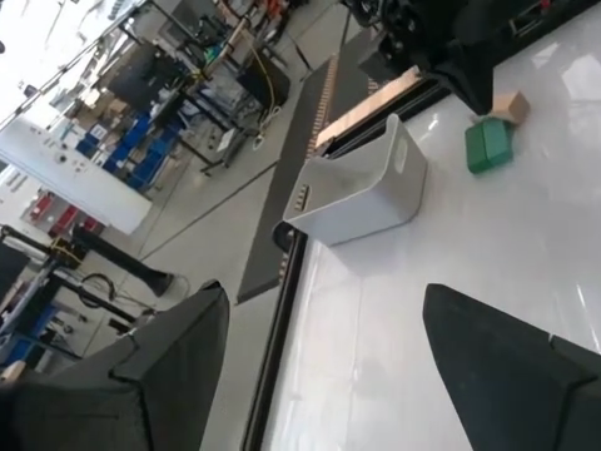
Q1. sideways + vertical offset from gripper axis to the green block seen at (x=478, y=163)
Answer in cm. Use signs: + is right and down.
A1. (+20.7, +3.3)

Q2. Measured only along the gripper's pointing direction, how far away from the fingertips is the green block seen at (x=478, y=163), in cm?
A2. 37.3

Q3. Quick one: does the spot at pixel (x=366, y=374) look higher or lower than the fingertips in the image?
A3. lower

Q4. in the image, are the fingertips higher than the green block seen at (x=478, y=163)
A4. no

